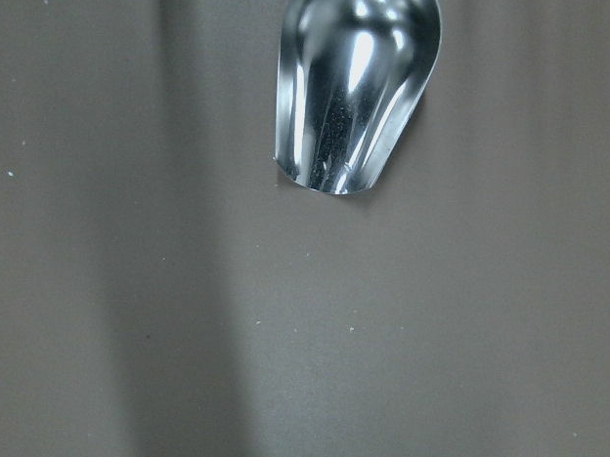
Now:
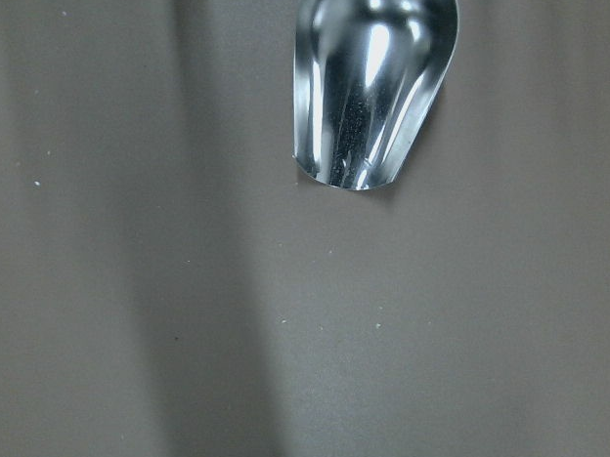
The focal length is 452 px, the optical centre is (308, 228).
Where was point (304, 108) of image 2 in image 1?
[286, 111]
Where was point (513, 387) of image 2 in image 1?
[481, 392]
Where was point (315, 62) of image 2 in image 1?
[299, 65]
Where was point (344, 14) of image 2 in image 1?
[330, 19]
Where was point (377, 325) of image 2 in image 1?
[351, 329]
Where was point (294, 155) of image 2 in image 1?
[275, 157]
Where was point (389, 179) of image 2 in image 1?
[368, 184]
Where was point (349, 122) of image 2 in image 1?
[331, 127]
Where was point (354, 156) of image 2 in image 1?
[334, 161]
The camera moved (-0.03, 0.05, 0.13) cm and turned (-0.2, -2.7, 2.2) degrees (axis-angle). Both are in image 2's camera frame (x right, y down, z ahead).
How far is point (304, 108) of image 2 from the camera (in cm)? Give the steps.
In image 1: (286, 111)
Lens distortion: small
Without the rotation = (286, 111) rotated by (0.2, 2.7, -2.2) degrees = (303, 110)
Parallax in y = 110 − 108 = 2 px, too small to triangulate
Depth ≈ 29.5 cm
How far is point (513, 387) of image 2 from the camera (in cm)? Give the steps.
In image 1: (481, 392)
Lens distortion: small
Without the rotation = (481, 392) rotated by (0.2, 2.7, -2.2) degrees = (512, 386)
Parallax in x = 512 − 513 = -1 px, too small to triangulate
Depth ≈ 33.3 cm
